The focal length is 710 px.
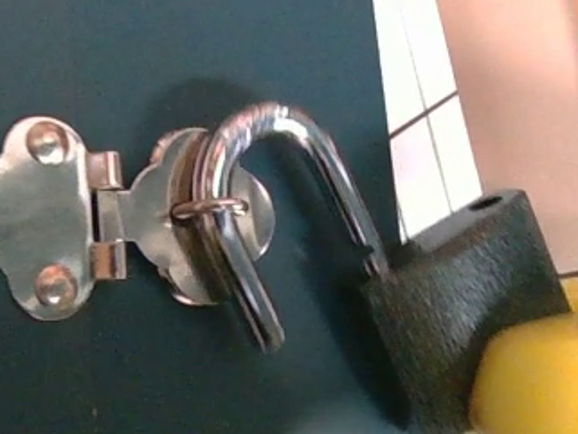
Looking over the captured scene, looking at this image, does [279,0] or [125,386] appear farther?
[279,0]

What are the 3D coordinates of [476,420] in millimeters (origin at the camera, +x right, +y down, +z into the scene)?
(28, 30, 108)

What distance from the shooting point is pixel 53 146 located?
7.7cm

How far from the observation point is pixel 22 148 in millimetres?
76

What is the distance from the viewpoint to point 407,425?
11.3 centimetres

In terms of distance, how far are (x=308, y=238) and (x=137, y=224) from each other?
31 mm

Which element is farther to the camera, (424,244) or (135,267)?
(424,244)

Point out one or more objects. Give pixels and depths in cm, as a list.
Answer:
- silver hasp [54, 220]: 7.7 cm

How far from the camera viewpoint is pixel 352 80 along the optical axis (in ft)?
0.384

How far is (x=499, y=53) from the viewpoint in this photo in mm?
675

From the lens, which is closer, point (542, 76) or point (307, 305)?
point (307, 305)

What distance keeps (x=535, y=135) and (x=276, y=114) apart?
63.5cm

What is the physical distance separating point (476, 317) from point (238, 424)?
38 mm

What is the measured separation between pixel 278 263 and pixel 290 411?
0.021 meters

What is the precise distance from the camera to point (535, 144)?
0.687 meters

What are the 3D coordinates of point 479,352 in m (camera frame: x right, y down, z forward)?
(0.028, 0.020, 0.107)

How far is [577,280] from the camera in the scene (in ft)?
0.494

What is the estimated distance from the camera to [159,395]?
0.087 meters
